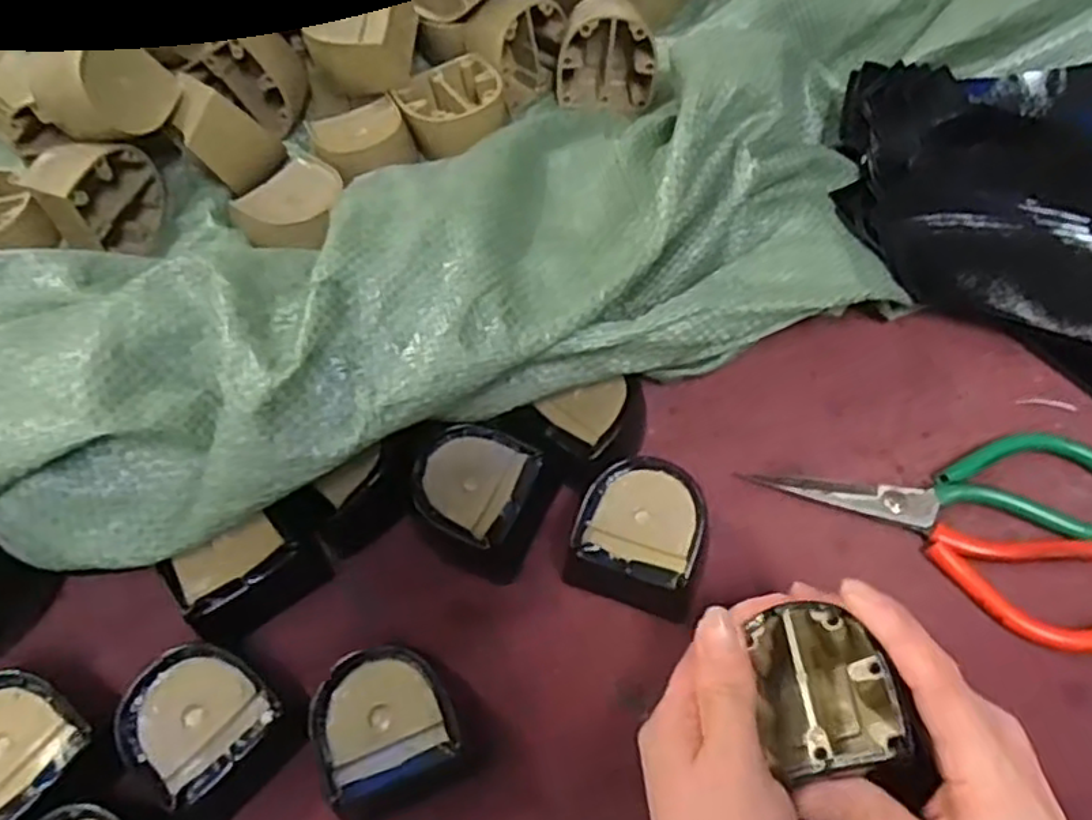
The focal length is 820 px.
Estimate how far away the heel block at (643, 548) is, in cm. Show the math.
Endpoints: (664, 460), (620, 602)
True span ≈ 7.1 cm
Apparent span = √((664 − 620)² + (602 − 460)²) = 149 px
Distance from the camera = focal length × true span ÷ apparent span = 820 × 7.1 ÷ 149 = 39.1 cm
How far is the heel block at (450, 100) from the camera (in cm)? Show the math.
Endpoints: (409, 128), (503, 80)
True span ≈ 6.8 cm
Apparent span = √((503 − 409)² + (128 − 80)²) = 106 px
Distance from the camera = focal length × true span ÷ apparent span = 820 × 6.8 ÷ 106 = 52.6 cm
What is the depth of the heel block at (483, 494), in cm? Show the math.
Endpoints: (509, 434), (450, 561)
True span ≈ 6.9 cm
Apparent span = √((509 − 450)² + (561 − 434)²) = 140 px
Distance from the camera = focal length × true span ÷ apparent span = 820 × 6.9 ÷ 140 = 40.4 cm
